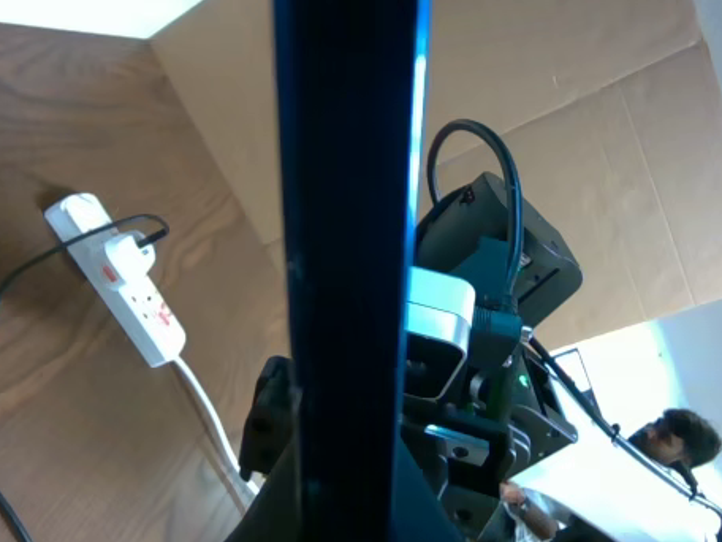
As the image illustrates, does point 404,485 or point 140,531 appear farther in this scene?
point 140,531

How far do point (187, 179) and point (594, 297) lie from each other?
70.3cm

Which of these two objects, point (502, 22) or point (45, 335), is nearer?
point (45, 335)

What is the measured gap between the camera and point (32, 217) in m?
0.503

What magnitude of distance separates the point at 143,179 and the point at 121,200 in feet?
0.236

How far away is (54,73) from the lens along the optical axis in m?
0.618

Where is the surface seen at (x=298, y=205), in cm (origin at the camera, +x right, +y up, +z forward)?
(-0.6, 0.6, 4.7)

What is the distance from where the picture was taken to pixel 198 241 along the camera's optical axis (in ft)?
2.532

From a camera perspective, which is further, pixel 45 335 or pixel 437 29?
pixel 437 29

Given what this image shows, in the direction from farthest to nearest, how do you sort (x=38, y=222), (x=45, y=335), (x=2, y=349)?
(x=38, y=222)
(x=45, y=335)
(x=2, y=349)

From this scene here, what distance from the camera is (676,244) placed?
82.7cm

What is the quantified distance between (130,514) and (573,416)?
0.405 metres

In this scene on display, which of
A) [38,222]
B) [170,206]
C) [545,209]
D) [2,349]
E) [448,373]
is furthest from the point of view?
[545,209]

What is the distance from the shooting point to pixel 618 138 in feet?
2.569

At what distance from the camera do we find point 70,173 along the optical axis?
0.576 meters

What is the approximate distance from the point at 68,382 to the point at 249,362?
0.320 metres

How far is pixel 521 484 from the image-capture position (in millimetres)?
302

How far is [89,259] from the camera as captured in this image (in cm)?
52.5

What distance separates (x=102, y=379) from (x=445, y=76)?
62.9 cm

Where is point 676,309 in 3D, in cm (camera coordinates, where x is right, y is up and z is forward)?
(52.9, -6.5, 86.6)

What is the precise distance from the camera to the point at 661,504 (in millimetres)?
331

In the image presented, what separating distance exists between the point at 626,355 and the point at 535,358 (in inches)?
147.40

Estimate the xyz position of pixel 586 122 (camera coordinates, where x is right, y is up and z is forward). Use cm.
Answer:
(34.0, 22.4, 78.1)
